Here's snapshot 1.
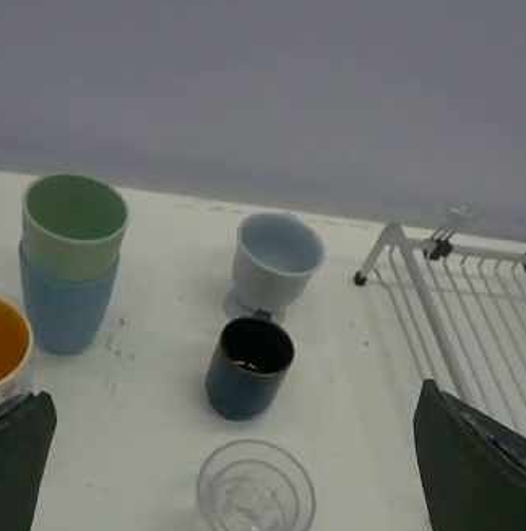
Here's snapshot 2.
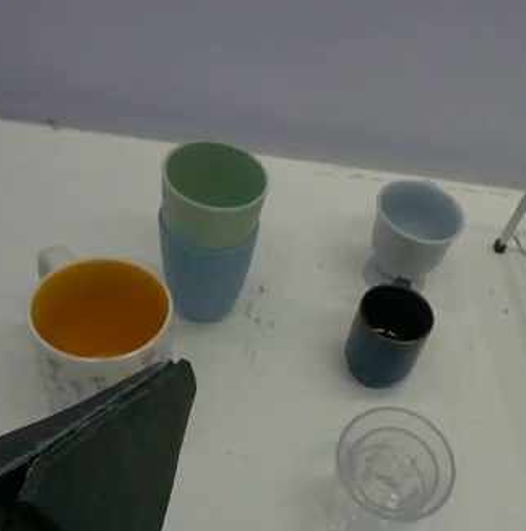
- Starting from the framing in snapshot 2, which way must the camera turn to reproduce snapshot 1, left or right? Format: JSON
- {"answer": "right"}
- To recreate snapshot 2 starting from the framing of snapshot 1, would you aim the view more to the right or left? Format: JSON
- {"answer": "left"}
